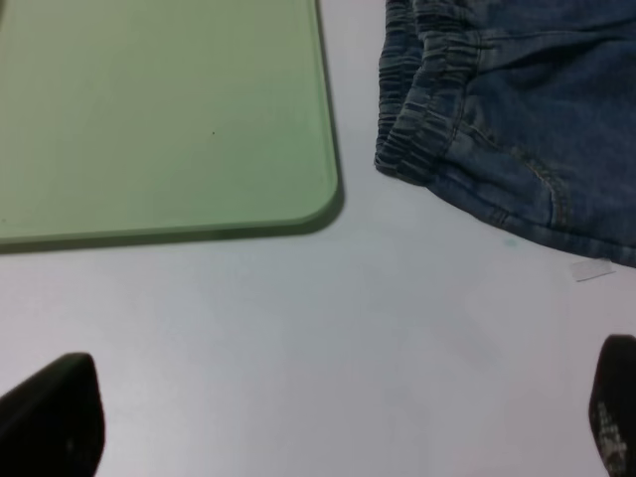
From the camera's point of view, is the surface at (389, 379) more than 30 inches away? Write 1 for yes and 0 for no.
0
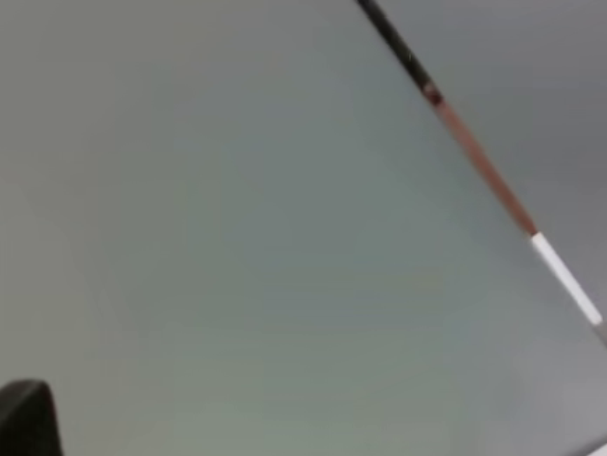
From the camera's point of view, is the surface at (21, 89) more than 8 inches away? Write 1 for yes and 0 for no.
1
